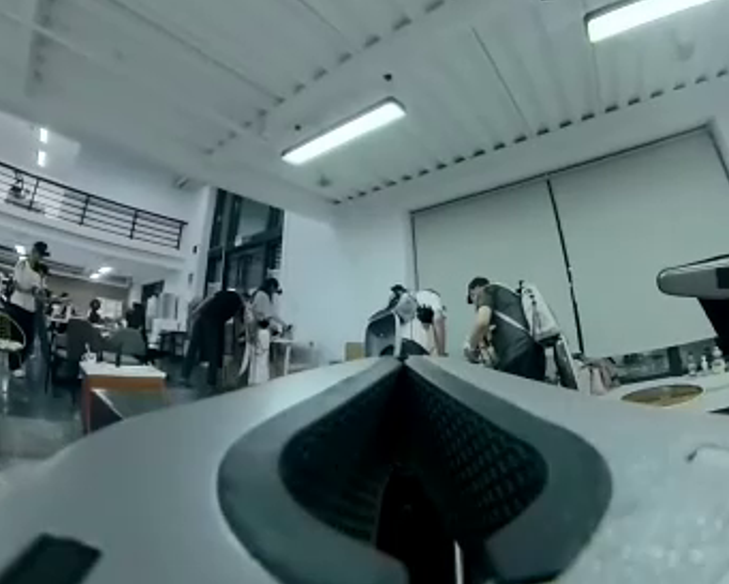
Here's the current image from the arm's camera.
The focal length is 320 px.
camera to the surface at 490,101 distance pls
[meters]
2.28 metres
What's the camera depth reading for the surface at 672,360, in meters?
2.20 metres
Could you tell me how far apart the surface at 646,146 and the surface at 430,206 really are, in meters?
2.55 metres
What's the range from the camera to the surface at 676,167, in meters?
2.12 metres
